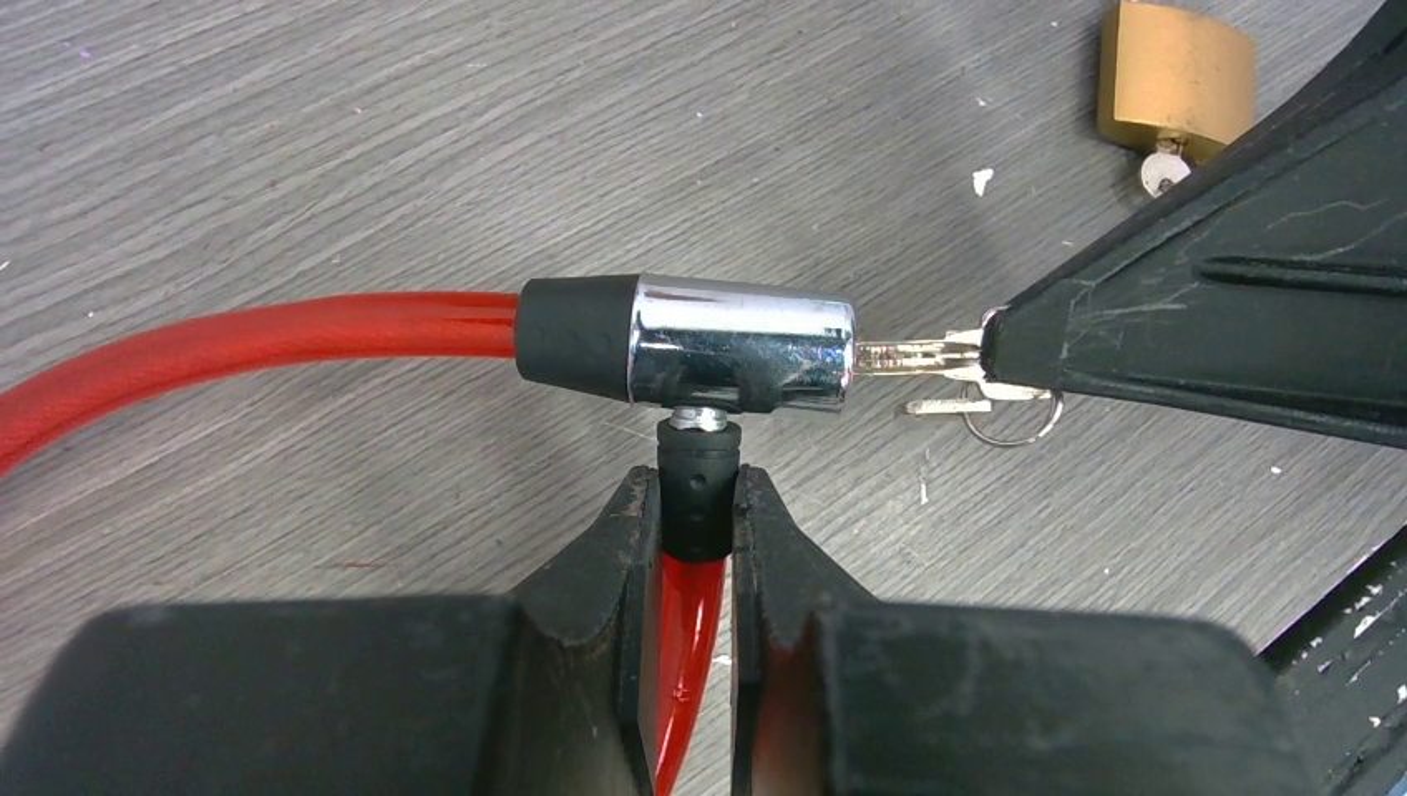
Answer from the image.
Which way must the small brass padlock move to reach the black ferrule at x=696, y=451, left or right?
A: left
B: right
A
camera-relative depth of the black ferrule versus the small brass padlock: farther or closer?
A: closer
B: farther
A
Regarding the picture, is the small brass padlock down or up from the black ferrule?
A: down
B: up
B
